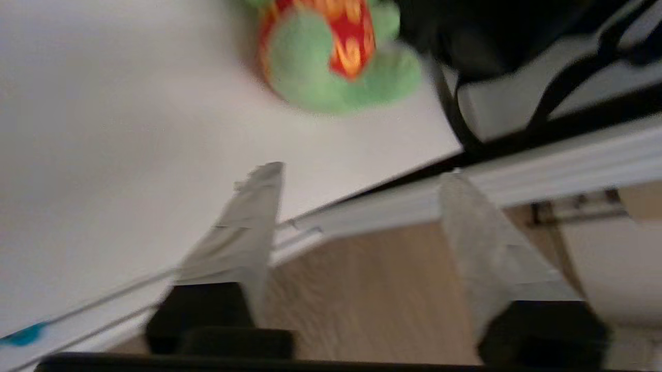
Question: How far is it from the surface at 492,33 over to the surface at 431,297? Measure in centimetres.
Answer: Roughly 98.0 cm.

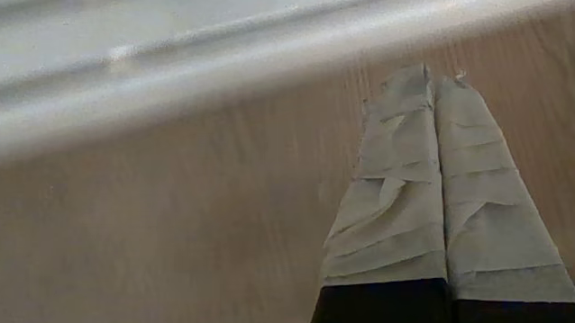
Question: How far is it from the floor rail located at 335,6 over to the surface at 548,183? Measure in centimetres.
Answer: Roughly 26.3 cm.

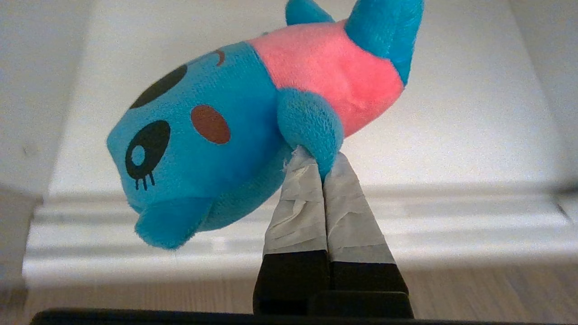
Question: How far is it from the blue-and-pink soft toy located at 244,122 over to the surface at 26,223? Measure in centimetres.
Answer: Roughly 36.4 cm.

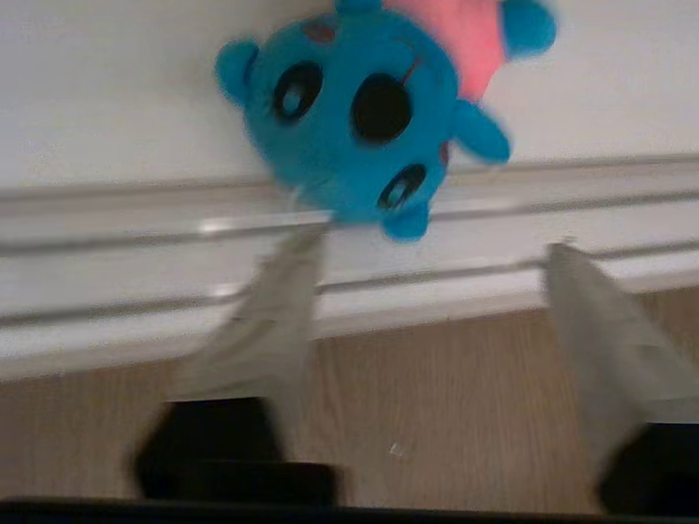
Question: How far is it from the surface at 272,196 over to the teal toy located at 362,108? Measure in centimetres.
Answer: Roughly 9.6 cm.

